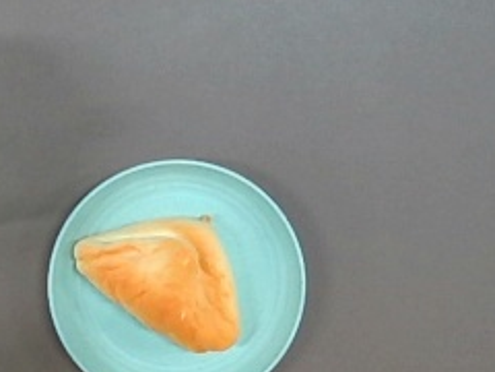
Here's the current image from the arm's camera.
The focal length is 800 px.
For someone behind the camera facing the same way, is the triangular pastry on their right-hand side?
no
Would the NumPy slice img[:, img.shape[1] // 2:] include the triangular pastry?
no
